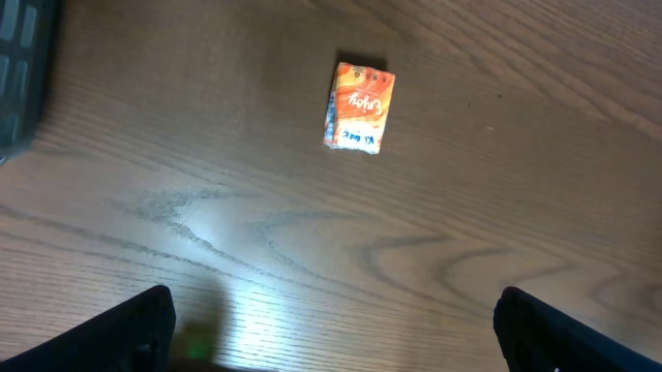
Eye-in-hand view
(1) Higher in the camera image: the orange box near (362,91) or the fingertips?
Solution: The orange box near (362,91).
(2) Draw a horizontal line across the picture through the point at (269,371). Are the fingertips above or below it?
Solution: Above.
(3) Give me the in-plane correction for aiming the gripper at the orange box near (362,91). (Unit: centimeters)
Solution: right 2.6; up 1.7
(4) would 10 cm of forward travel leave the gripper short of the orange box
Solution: Yes.
